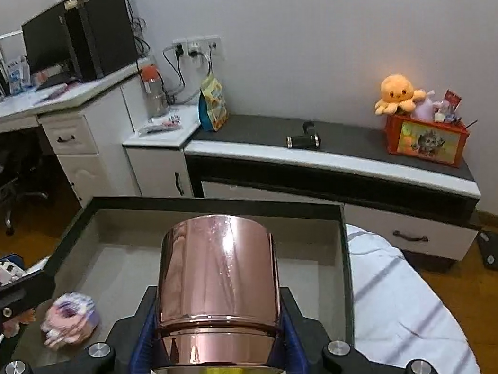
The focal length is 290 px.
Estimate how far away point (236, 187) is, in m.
1.154
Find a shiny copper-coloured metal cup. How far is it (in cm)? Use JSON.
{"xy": [217, 302], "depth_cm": 8.8}
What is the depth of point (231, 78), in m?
1.227
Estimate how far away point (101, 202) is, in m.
0.328
